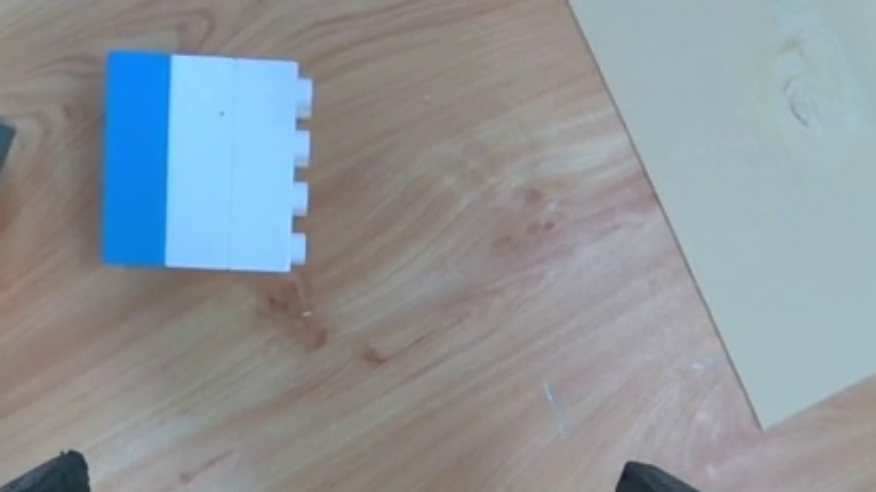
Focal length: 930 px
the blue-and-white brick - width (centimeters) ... 6.0
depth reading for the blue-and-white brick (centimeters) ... 28.1
